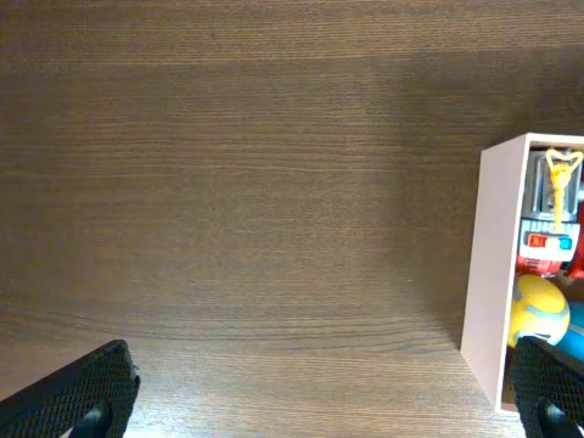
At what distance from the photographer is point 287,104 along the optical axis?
14.92 inches

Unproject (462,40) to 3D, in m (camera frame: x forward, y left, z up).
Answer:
(0.347, -0.156, 0.163)

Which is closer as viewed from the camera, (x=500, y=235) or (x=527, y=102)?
(x=500, y=235)

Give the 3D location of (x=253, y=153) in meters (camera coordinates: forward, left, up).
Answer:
(0.387, 0.036, 0.063)

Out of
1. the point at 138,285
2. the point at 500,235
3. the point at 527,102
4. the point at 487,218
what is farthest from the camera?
the point at 138,285

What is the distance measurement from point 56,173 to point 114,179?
6.5cm

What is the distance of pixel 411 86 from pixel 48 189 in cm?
38.0

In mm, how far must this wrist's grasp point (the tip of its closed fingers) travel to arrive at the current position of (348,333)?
294

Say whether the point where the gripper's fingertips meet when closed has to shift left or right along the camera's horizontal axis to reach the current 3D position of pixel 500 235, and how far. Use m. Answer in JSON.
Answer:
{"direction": "right", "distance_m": 0.143}

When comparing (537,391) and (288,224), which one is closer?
(537,391)

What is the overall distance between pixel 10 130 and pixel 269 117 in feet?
0.903

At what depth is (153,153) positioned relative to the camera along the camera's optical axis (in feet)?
1.331

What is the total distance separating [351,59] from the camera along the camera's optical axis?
1.202ft

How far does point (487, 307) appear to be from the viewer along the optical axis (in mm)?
288

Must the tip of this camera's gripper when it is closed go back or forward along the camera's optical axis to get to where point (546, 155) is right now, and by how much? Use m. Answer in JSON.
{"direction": "forward", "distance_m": 0.165}

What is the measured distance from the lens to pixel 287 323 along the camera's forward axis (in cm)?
38.5

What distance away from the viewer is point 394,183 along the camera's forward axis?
0.363 meters

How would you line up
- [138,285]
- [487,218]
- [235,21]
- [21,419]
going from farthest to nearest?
[138,285] > [235,21] > [487,218] > [21,419]

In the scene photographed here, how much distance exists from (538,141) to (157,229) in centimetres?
34.3

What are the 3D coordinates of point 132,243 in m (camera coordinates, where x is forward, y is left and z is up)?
(0.413, 0.160, -0.025)

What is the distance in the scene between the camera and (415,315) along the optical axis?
362 mm

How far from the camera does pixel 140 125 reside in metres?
0.407

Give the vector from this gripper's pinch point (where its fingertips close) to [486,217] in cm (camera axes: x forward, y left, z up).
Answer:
(21.6, -15.2, 3.6)

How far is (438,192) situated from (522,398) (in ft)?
0.948

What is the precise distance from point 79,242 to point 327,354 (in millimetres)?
277

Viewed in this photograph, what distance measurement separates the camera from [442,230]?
35.6cm

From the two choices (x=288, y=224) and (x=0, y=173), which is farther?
(x=0, y=173)
